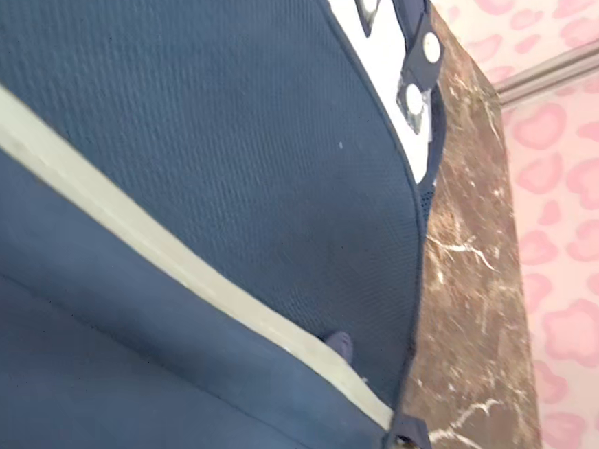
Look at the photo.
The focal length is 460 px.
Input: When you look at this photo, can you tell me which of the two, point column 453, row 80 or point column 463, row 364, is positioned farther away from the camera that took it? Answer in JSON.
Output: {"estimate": "point column 453, row 80"}
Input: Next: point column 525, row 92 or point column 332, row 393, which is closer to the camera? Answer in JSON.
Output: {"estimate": "point column 332, row 393"}
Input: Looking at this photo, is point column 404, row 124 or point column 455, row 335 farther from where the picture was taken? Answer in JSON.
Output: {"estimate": "point column 455, row 335"}
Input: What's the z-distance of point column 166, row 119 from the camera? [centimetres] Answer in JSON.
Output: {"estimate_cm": 11.4}
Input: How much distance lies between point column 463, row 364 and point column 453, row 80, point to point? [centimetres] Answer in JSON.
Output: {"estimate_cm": 34.6}
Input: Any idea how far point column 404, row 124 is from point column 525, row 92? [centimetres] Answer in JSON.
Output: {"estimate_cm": 70.3}
